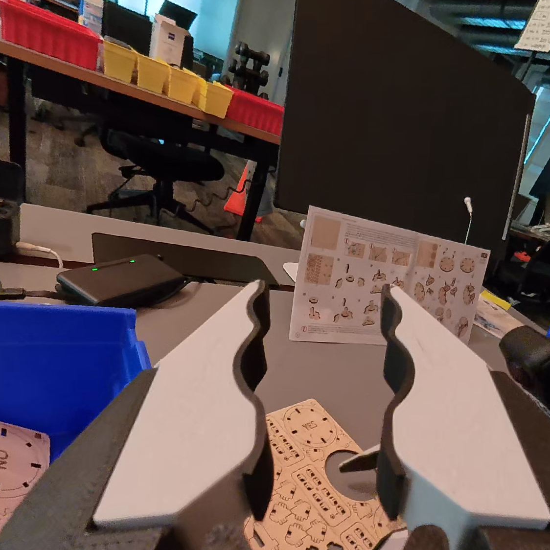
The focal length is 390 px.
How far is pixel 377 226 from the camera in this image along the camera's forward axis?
52.7 centimetres

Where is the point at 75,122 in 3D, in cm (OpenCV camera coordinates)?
(-171.2, -131.1, 410.3)

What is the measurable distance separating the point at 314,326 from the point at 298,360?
63 millimetres

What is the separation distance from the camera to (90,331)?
0.898 feet

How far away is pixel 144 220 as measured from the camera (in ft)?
8.07

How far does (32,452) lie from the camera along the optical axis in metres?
0.27

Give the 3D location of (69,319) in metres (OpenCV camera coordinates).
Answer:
(-0.123, 0.032, 0.267)

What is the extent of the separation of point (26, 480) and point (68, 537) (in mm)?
234

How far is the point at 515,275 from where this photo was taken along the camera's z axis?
2445mm

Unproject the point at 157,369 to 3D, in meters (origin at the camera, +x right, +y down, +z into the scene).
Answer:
(-0.026, 0.023, 0.096)

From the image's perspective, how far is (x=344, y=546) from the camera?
26.0 cm

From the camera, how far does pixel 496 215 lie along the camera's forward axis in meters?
0.65

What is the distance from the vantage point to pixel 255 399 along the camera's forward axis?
8.4 cm

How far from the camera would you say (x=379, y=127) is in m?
0.54
